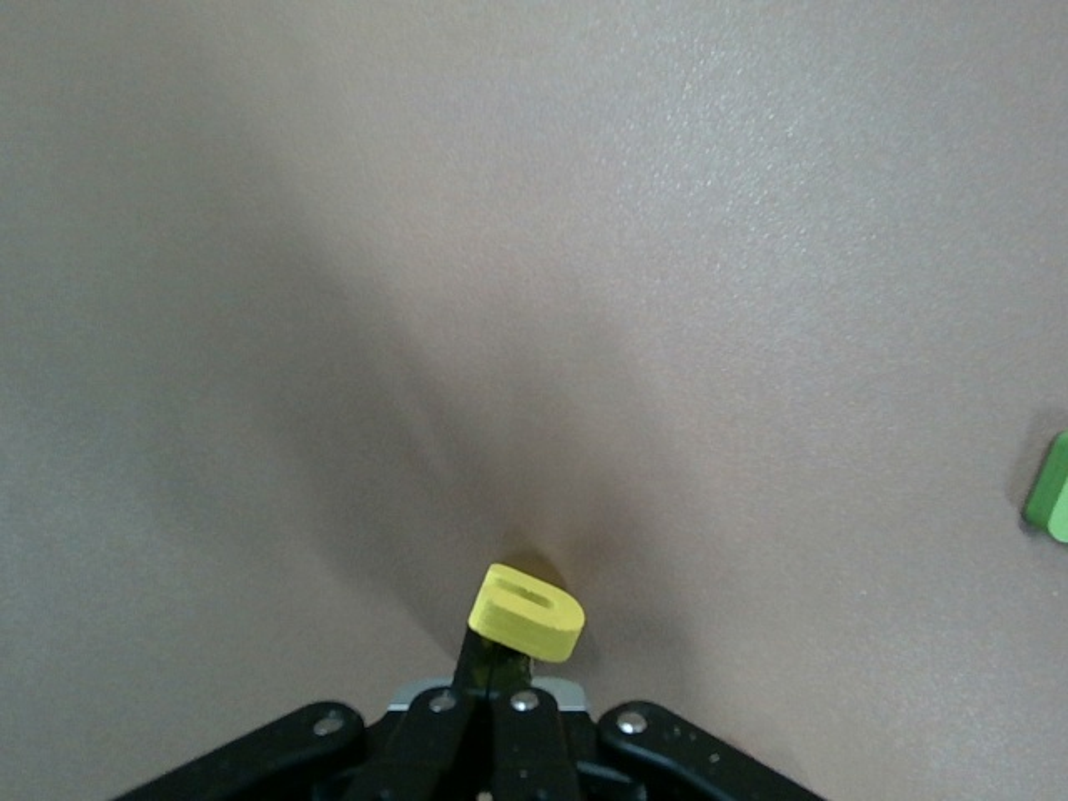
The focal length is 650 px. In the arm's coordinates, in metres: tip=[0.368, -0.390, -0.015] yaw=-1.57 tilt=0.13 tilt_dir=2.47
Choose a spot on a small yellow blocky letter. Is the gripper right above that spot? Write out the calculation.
Small yellow blocky letter: pixel (521, 613)
Going straight down, the gripper lands at: (498, 652)
Error right in the picture ~ 0.009 m
Error up in the picture ~ 0.026 m
Picture right, in the arm's axes = (cos(yaw), sin(yaw)) = (cos(-1.57), sin(-1.57)) = (0.001, -1.000)
Picture up, in the arm's axes = (-sin(yaw), cos(yaw)) = (1.000, 0.001)
Move = error right * picture right + error up * picture up = 0.009 * (0.001, -1.000) + 0.026 * (1.000, 0.001) = (0.026, -0.009) m
Goal = tip + move = (0.368, -0.390) + (0.026, -0.009) = (0.394, -0.399) m
Length of the move = sqrt(0.026**2 + (-0.009)**2) = 0.028 m
Lined up (within 0.02 m)? 0.028 >= 0.02, so no
